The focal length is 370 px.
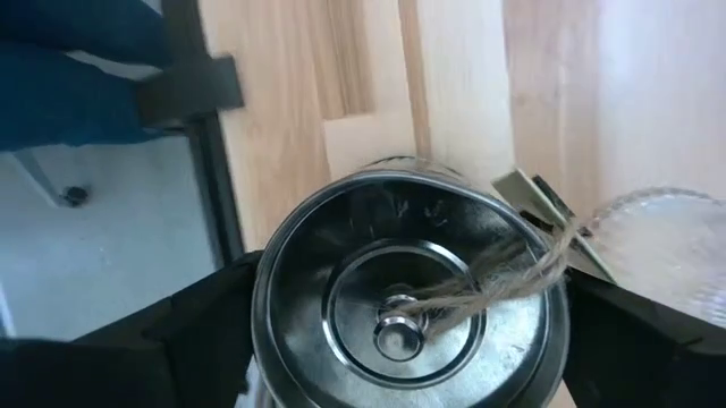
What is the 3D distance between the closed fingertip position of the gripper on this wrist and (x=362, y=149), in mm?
81

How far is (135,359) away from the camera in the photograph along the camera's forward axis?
51 millimetres

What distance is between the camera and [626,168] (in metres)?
0.15

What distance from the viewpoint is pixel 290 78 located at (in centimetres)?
17.6

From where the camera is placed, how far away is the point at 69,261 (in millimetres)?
1118

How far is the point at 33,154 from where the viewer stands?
1087 millimetres

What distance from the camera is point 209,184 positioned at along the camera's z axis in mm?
191

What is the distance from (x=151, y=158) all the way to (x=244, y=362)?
1.08 m

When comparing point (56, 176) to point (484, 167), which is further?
point (56, 176)

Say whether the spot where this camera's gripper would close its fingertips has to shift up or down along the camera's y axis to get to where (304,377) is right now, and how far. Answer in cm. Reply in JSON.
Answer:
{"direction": "down", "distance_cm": 2.5}

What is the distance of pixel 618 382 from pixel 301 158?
0.490 feet

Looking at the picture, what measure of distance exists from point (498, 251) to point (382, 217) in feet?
0.09

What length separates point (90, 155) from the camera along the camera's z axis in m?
1.05

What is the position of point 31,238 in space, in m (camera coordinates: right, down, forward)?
(-1.045, 0.103, 1.138)

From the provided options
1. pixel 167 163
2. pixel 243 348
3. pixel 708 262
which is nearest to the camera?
pixel 243 348

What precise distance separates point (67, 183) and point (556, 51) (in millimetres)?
1335

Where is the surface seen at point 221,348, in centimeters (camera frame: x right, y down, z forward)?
(-3.0, 3.0, 7.6)

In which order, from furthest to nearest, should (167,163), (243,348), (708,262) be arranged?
1. (167,163)
2. (708,262)
3. (243,348)

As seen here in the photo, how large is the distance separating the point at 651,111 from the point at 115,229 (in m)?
1.25

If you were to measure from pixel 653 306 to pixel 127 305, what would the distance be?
51.58 inches

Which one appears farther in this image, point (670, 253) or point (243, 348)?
point (670, 253)

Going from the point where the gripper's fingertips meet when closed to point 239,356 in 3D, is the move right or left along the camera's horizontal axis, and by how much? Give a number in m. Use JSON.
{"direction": "left", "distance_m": 0.039}

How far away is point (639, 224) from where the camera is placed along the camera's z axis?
0.514ft

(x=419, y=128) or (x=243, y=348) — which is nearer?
(x=243, y=348)

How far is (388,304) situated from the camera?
8.7cm

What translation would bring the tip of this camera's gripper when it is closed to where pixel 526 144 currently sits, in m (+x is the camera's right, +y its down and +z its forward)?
(0.062, -0.046, 0.052)

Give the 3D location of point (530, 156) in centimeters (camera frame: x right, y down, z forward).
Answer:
(7.4, -2.2, 16.2)
